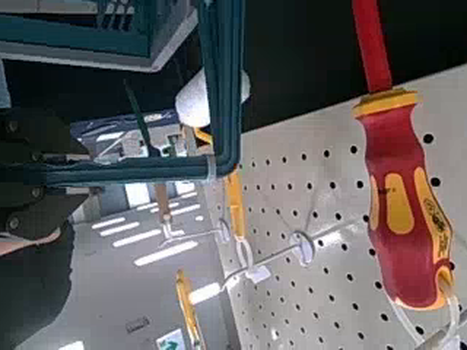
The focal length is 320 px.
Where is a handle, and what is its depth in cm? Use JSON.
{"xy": [410, 229], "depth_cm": 13.0}
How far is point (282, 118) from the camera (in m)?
0.342
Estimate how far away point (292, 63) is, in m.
0.313
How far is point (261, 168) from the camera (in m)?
0.364
